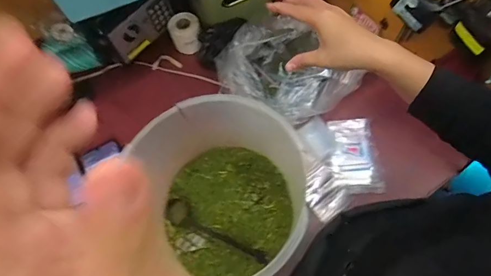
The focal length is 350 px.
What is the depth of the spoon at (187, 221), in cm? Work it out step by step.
Opposite edges: (168, 199), (266, 264)
Actual span parallel to the image plane ≈ 18.2 cm
Span in the image = √((266 - 168)² + (264 - 199)²) = 118 px
Depth = focal length · actual span / span in the image = 350 · 18.2 / 118 = 54.0 cm
